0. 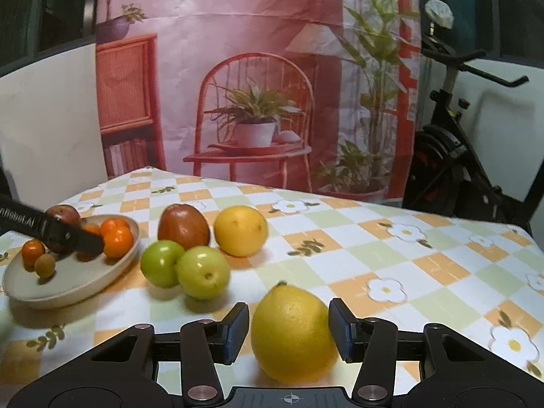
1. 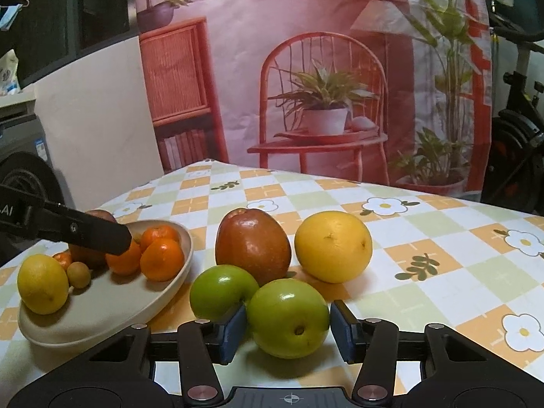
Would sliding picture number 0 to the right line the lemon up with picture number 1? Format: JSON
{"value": "yes"}
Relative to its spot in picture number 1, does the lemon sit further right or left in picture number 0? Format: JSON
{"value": "left"}
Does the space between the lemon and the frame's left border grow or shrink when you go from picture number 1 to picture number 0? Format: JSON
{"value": "shrink"}
